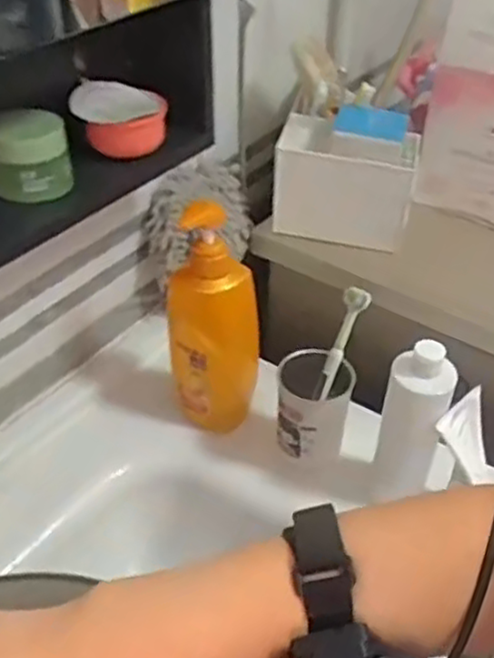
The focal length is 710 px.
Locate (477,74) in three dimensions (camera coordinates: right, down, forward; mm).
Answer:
(267, -291, 837)

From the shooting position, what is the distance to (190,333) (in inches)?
28.87

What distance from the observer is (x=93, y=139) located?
651 millimetres

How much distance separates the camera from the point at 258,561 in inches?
12.98

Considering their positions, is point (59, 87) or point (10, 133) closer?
point (10, 133)

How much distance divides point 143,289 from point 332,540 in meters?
0.605

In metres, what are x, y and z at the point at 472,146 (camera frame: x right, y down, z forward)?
(0.276, -0.220, 0.873)

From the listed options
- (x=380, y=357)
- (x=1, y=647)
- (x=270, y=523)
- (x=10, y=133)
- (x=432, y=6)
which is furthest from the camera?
(x=432, y=6)

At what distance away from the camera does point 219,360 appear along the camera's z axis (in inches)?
29.57

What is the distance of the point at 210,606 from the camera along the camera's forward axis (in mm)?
313

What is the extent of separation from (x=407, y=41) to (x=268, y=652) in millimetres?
1017

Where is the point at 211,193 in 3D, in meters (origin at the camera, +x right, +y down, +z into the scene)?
(-0.040, -0.155, 0.857)

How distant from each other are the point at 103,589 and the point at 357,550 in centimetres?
12.1

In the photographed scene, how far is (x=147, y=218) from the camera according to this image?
2.771 ft

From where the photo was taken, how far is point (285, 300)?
0.939 metres

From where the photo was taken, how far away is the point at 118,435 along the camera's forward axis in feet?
2.582

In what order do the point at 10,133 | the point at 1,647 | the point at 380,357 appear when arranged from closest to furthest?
the point at 1,647 → the point at 10,133 → the point at 380,357

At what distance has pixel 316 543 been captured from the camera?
327mm

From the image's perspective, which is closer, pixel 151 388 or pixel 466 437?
pixel 466 437

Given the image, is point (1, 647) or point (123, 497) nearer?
point (1, 647)

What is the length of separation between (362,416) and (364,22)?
0.592 m

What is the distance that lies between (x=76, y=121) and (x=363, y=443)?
471mm

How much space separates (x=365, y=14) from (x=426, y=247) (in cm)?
36.7
